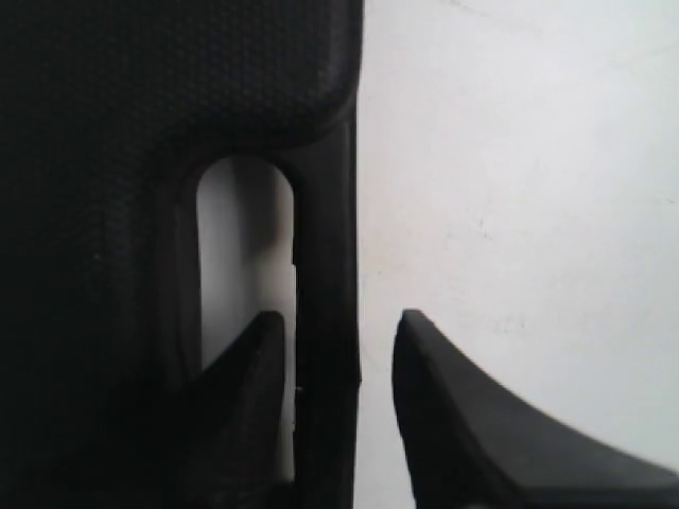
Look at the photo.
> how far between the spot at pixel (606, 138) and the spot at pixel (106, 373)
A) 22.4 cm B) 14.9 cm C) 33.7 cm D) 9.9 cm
B)
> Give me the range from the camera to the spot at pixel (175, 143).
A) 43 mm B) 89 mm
B)
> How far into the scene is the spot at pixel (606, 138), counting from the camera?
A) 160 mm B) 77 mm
A)
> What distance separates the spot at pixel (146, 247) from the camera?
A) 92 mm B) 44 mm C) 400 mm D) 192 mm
A)
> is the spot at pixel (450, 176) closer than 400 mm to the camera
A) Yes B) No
A)
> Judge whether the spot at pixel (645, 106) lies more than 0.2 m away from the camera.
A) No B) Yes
A)
